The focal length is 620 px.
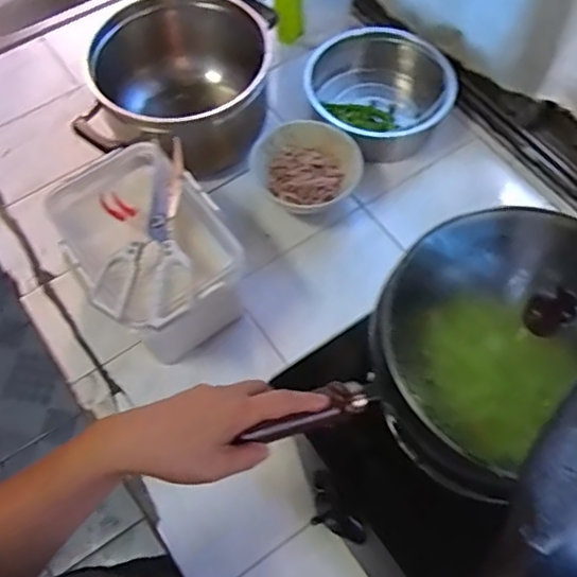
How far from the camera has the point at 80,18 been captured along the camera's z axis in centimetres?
104.4

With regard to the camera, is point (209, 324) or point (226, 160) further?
point (226, 160)

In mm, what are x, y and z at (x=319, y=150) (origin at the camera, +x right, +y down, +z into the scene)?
(42, -186, 831)

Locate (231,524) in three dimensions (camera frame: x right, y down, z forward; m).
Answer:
(-0.063, 0.261, 0.683)

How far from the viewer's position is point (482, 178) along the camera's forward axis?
0.909m

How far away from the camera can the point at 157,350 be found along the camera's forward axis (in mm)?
727

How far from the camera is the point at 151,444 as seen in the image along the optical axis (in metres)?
0.417

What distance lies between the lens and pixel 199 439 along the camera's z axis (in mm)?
425

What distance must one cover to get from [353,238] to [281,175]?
137 millimetres

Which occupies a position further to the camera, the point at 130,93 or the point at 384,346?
the point at 130,93

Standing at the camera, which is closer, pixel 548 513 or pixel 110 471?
pixel 548 513

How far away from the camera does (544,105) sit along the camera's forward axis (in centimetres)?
82.8

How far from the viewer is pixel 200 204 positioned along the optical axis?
2.294 feet

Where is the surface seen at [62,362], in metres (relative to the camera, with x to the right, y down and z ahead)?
(-0.281, 0.091, 0.766)

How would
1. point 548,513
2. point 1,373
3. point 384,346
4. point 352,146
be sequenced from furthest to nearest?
point 1,373, point 352,146, point 384,346, point 548,513

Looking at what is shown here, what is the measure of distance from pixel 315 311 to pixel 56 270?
358 millimetres

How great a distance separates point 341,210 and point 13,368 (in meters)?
1.026

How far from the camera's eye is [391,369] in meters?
0.545

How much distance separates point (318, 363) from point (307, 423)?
0.639 ft

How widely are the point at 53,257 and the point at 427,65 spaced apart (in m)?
0.603

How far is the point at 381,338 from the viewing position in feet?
1.827

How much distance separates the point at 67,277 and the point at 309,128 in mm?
377

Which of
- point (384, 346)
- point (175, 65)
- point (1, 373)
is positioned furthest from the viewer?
point (1, 373)
